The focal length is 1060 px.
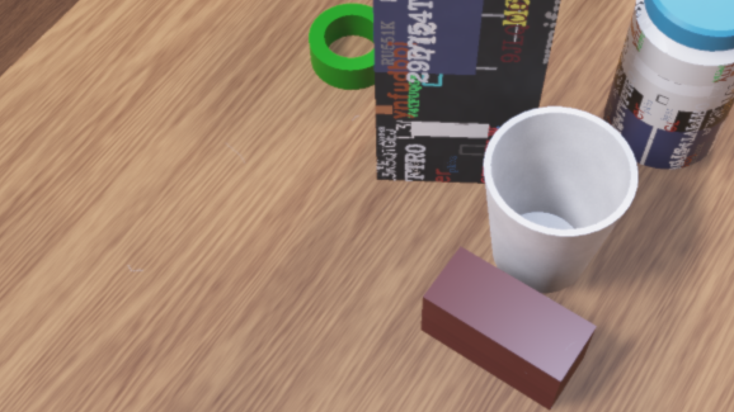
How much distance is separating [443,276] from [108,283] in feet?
0.590

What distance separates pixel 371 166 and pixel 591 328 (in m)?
0.162

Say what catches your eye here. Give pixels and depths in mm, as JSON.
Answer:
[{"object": "block", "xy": [506, 327], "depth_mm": 501}, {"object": "jar", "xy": [688, 52], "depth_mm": 505}]

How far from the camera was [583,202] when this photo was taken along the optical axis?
550 mm

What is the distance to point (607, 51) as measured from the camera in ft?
2.081

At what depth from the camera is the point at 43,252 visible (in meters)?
0.572

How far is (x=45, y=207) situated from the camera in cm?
58.6

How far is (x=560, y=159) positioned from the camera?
1.766ft

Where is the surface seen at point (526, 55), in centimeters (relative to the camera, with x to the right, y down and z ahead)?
(7.3, -7.0, 49.0)

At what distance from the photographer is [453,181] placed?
58.8 centimetres

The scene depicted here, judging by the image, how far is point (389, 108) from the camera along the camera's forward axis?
53.2 cm

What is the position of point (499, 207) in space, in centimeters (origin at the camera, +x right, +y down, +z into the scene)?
(6.1, 0.1, 48.8)

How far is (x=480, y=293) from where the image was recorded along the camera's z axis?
511mm
